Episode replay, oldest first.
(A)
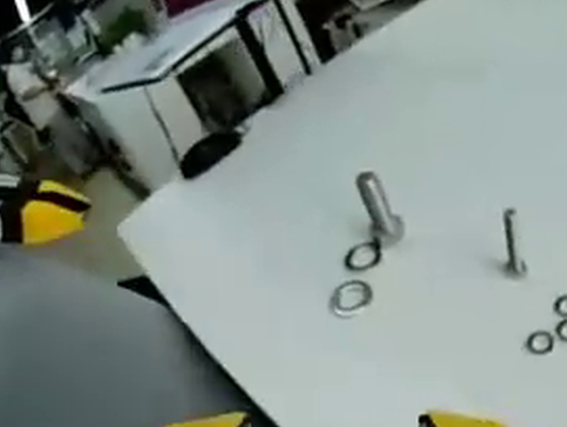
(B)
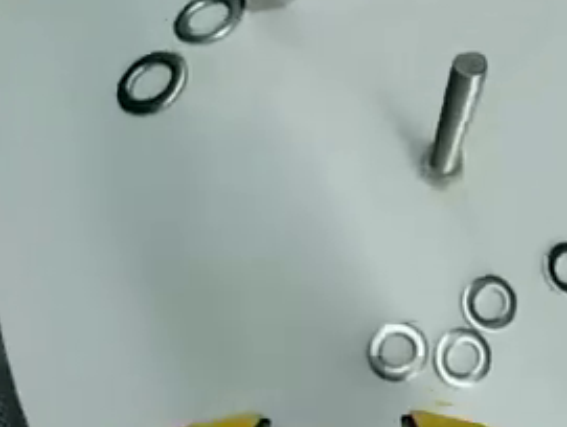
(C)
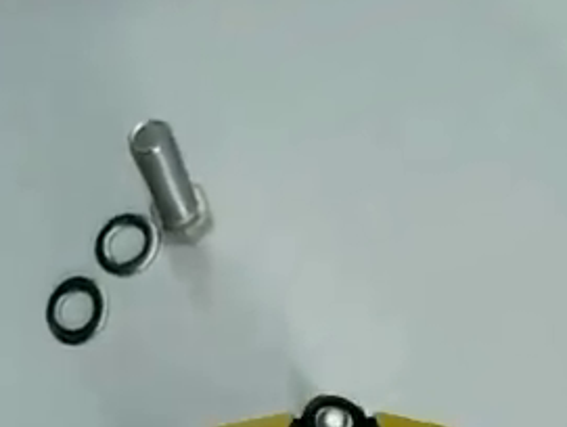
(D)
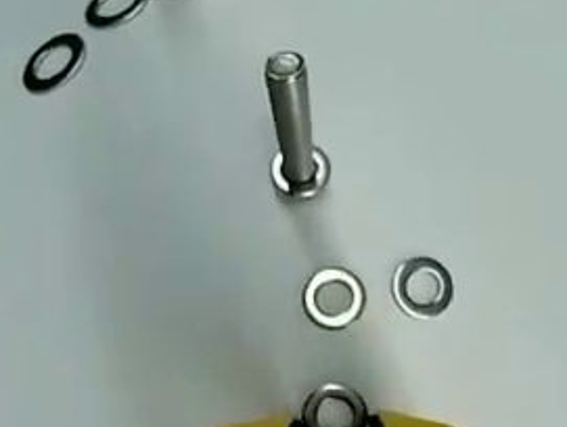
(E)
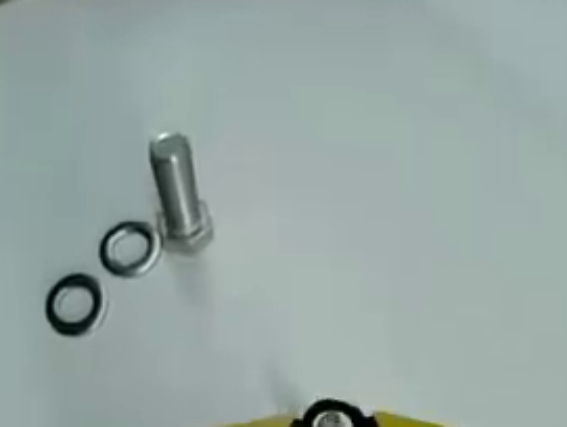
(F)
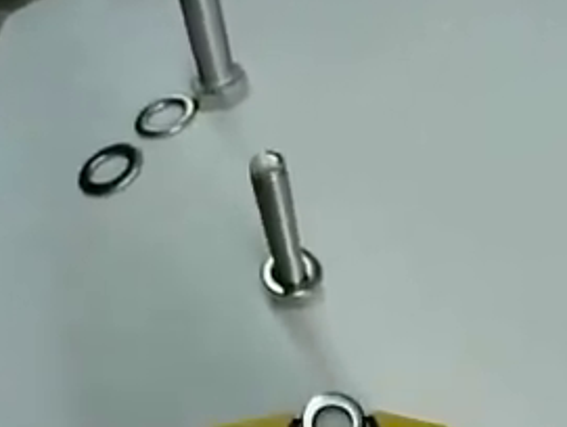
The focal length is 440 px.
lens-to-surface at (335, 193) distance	181 mm
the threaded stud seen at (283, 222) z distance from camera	123 mm
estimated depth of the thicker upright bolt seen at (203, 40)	206 mm
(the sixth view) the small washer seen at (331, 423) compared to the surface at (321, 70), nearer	The small washer seen at (331, 423)
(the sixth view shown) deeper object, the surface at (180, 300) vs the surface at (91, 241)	The surface at (91, 241)
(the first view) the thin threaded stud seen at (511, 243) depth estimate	276 mm
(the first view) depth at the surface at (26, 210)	291 mm
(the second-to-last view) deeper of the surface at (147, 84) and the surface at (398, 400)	The surface at (147, 84)
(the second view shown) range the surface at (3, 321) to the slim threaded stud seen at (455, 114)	198 mm
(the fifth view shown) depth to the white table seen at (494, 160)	295 mm
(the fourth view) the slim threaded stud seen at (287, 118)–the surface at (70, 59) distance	137 mm
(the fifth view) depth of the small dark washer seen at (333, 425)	115 mm
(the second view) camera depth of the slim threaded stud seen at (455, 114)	115 mm
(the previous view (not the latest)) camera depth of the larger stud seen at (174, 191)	205 mm
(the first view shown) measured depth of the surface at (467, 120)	475 mm
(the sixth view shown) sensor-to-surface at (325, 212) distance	176 mm
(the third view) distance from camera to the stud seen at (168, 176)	184 mm
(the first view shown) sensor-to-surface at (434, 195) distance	403 mm
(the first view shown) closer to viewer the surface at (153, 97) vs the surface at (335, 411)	The surface at (335, 411)
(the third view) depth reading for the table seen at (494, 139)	252 mm
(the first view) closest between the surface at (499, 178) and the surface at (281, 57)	The surface at (499, 178)
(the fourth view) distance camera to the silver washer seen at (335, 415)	122 mm
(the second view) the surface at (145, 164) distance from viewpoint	179 mm
